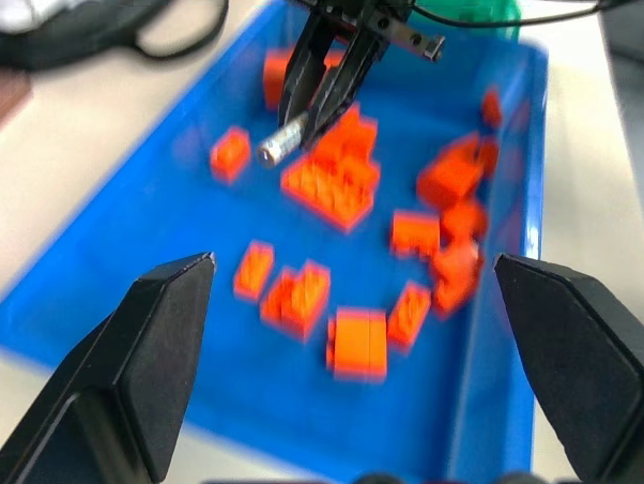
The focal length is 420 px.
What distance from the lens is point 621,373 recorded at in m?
0.061

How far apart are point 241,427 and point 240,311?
90 mm

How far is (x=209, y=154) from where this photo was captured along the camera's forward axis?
0.293m

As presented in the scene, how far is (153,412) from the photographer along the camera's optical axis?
6.8 cm

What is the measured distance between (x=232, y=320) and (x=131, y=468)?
16.9 cm

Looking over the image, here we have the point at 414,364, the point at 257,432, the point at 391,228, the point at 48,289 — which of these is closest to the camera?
the point at 257,432

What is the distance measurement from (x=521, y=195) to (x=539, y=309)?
0.171 meters

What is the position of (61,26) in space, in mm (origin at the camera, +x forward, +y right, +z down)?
(355, -220, -183)

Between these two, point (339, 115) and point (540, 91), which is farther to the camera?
point (540, 91)

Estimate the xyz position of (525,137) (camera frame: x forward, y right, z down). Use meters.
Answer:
(0.268, 0.130, -0.067)

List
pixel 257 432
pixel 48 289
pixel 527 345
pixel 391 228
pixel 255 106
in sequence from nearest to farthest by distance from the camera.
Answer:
pixel 527 345, pixel 257 432, pixel 48 289, pixel 391 228, pixel 255 106

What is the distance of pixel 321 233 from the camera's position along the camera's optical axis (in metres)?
0.272

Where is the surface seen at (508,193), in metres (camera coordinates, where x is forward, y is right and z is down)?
(0.261, 0.116, -0.030)

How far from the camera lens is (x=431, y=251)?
25.9 cm

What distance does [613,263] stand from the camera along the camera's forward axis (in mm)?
280

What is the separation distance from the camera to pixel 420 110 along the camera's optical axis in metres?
0.351

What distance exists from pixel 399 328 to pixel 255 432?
9.7 cm

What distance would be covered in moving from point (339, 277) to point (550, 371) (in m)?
0.178

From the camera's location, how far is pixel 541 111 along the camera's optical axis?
0.911 ft

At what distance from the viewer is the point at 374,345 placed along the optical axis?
21.6 cm

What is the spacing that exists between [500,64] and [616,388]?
1.126ft

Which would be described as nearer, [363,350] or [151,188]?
[363,350]

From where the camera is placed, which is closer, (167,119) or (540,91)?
(167,119)
